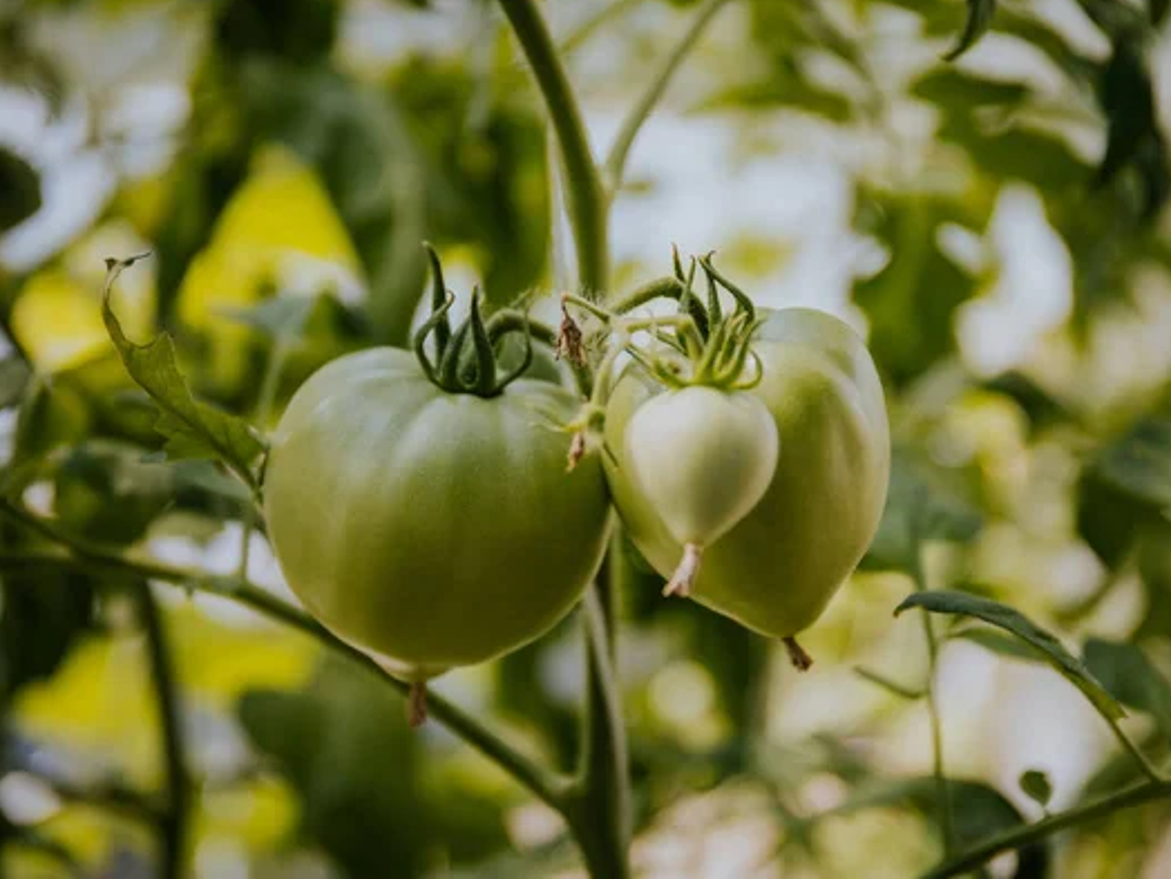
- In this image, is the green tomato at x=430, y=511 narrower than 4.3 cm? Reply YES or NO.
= NO.
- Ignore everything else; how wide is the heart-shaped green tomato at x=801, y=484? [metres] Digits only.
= 0.060
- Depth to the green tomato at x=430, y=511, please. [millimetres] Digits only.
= 400
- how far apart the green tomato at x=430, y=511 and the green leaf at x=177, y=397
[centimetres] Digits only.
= 6.9
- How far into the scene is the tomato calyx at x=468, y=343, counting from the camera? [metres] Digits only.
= 0.435
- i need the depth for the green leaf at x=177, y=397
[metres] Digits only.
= 0.426
